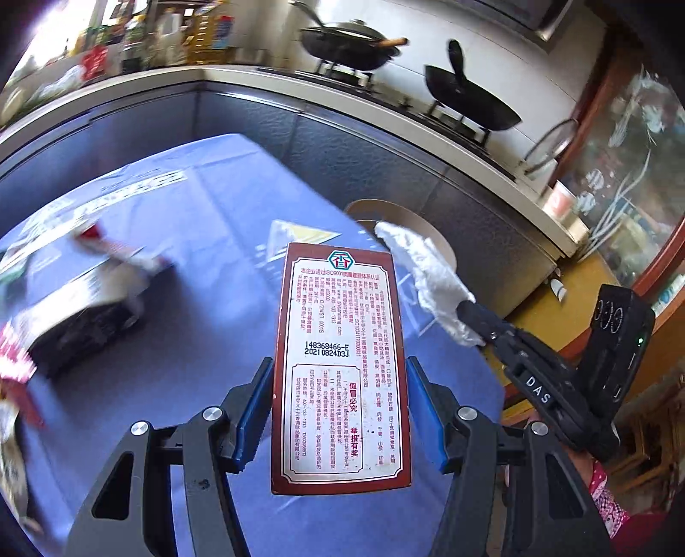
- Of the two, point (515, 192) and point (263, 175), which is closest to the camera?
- point (263, 175)
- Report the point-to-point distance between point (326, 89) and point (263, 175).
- ~32.6 cm
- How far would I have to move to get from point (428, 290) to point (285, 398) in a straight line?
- ~13.5 cm
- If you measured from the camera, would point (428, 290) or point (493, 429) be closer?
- point (493, 429)
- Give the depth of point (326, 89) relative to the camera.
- ~46.1 cm
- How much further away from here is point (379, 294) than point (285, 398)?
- ~2.8 cm
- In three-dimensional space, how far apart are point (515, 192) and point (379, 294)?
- ~52.4 cm
